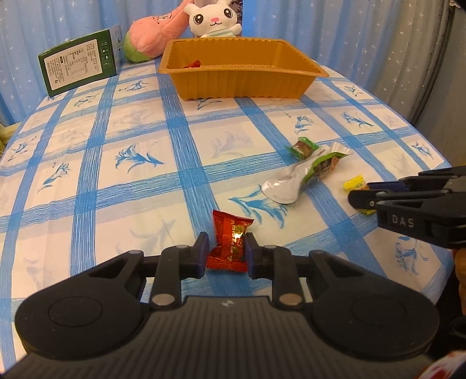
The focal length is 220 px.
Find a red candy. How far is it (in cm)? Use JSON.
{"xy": [229, 242], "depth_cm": 14.6}
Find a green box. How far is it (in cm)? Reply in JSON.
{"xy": [78, 66], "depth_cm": 37.5}
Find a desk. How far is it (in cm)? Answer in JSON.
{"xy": [122, 186], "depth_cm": 21.0}
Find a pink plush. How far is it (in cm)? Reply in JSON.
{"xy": [151, 36], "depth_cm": 42.8}
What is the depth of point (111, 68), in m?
0.421
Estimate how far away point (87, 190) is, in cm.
20.4
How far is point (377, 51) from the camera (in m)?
0.727
